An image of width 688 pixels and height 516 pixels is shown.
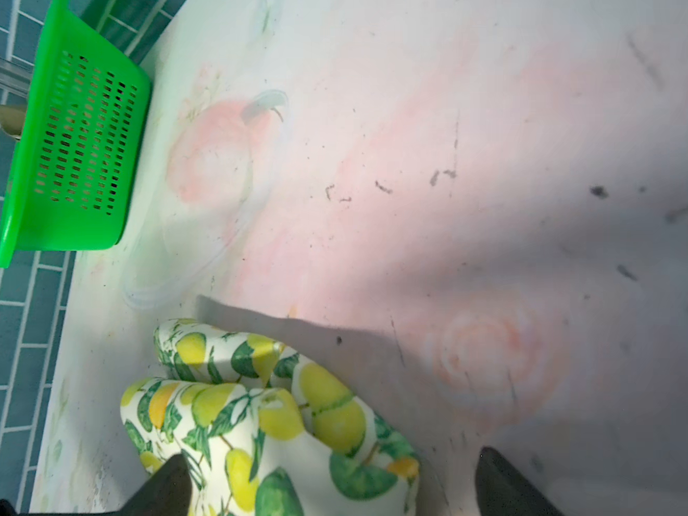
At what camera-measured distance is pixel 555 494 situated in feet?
0.291

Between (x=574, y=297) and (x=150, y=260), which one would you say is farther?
(x=150, y=260)

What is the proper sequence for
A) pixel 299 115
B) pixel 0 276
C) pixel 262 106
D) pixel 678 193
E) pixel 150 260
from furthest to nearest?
1. pixel 0 276
2. pixel 150 260
3. pixel 262 106
4. pixel 299 115
5. pixel 678 193

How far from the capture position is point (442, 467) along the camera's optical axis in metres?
0.108

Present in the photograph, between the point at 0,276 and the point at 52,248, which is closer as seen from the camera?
the point at 52,248

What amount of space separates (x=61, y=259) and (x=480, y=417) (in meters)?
0.750

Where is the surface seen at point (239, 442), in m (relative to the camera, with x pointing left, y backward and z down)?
(0.035, -0.112, 0.056)

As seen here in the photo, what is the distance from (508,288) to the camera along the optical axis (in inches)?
4.13

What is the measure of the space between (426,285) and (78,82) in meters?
0.394

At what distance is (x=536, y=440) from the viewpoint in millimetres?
93

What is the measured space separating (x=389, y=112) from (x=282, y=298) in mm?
93

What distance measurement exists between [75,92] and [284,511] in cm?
40.1

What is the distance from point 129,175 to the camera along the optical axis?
0.378m

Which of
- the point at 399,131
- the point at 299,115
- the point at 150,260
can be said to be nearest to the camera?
the point at 399,131

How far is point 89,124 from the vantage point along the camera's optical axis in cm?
34.0

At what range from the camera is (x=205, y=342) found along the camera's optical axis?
0.170 m

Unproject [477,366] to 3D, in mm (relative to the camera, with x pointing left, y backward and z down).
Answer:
(-39, -106, 30)

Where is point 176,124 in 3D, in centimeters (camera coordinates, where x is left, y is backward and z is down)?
(15.9, -32.2, -11.7)

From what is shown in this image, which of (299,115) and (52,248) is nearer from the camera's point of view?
(299,115)

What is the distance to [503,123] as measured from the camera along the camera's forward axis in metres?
0.115

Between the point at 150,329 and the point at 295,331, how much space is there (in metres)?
0.186

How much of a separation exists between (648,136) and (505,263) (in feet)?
0.140

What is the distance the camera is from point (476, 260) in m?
0.113
